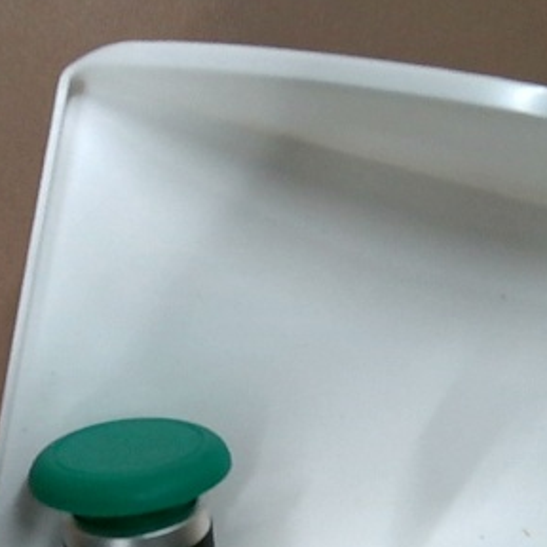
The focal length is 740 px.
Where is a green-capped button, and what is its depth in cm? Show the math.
Position in the image: (130, 468)
Edges: (29, 477), (225, 477)
Size in the image = 225 - 29 = 196 px
Actual size ≈ 4.0 cm
Depth = focal length * actual size / size in the image = 740 * 4.0 / 196 = 15.1 cm
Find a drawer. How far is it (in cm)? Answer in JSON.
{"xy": [371, 92], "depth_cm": 11.7}
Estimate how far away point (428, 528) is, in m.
0.191
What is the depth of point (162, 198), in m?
0.159
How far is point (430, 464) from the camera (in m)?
0.187
